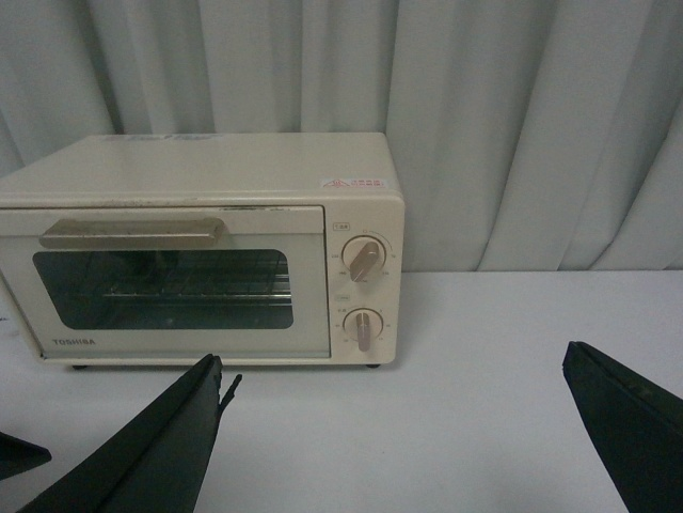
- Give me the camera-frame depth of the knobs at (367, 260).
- 34.7 centimeters
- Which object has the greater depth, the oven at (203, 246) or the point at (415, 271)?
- the point at (415, 271)
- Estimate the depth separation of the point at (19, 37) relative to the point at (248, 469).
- 7.9 centimeters
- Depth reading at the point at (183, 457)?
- 8.0 centimeters
